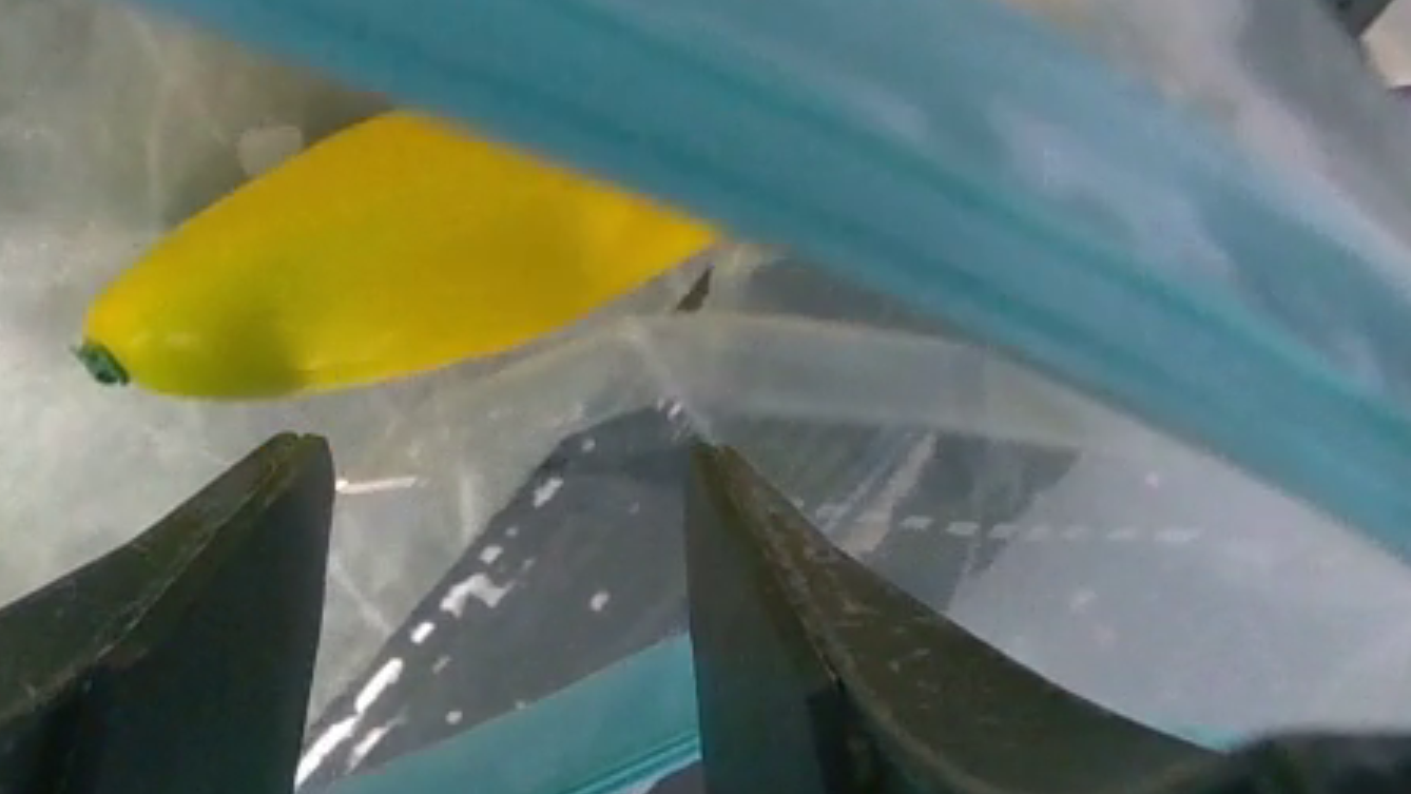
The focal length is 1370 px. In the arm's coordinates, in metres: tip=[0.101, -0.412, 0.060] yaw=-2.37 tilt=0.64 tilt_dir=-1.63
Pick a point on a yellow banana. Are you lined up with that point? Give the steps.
Yellow banana: at (400, 254)
Going straight down, the gripper lands at: (334, 271)
Offset right in the picture ≈ -0.002 m
Offset up in the picture ≈ 0.018 m
Picture right, in the arm's axes = (cos(yaw), sin(yaw)) = (cos(-2.37), sin(-2.37)) = (-0.717, -0.697)
Picture up, in the arm's axes = (-sin(yaw), cos(yaw)) = (0.697, -0.717)
Move = offset right × picture right + offset up × picture up = -0.002 × (-0.717, -0.697) + 0.018 × (0.697, -0.717) = (0.014, -0.012) m
New position = tip + move = (0.101, -0.412) + (0.014, -0.012) = (0.115, -0.424) m
Length of the move = √(0.014² + (-0.012)²) = 0.018 m
Lined up (within 0.02 m)? 0.018 < 0.02, so yes
